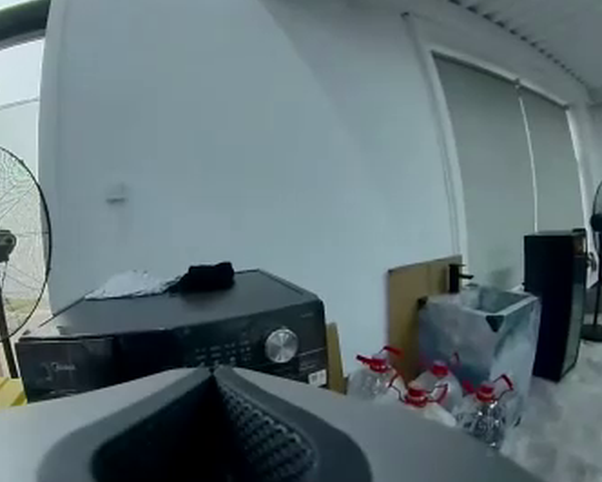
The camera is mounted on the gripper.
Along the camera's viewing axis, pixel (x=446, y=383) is 1.2 m out.
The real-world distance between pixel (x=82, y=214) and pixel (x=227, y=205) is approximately 0.7 m.
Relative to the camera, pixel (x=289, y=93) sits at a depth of 1.3 m.
